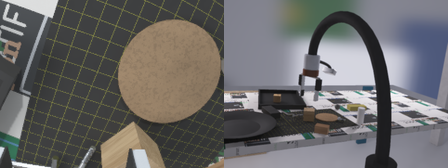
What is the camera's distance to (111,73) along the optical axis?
0.635ft

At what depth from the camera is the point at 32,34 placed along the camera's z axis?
0.172 metres

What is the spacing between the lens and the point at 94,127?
216 millimetres

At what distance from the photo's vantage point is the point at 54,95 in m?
0.197

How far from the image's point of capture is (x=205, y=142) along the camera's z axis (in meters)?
0.242

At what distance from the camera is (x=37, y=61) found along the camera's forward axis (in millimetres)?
182

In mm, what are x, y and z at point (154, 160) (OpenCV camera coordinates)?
(40, 68, 188)

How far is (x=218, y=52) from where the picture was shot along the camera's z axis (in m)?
0.190

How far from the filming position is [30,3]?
0.527ft

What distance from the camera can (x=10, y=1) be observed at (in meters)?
0.158
